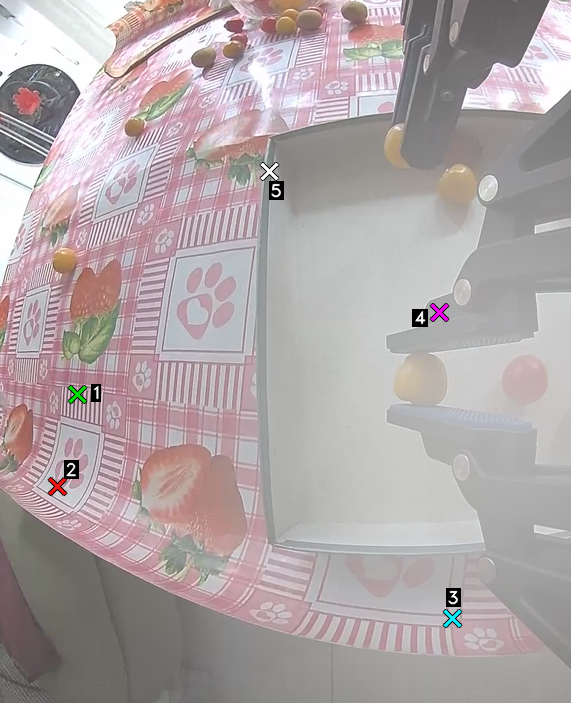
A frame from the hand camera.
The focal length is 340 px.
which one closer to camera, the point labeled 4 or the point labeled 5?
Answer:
The point labeled 4.
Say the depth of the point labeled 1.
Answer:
Around 9.7 inches.
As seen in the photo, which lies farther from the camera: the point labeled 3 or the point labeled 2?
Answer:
The point labeled 2.
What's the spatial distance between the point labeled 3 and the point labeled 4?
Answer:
Around 5.2 inches.
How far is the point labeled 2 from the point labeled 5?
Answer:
Around 10.9 inches.
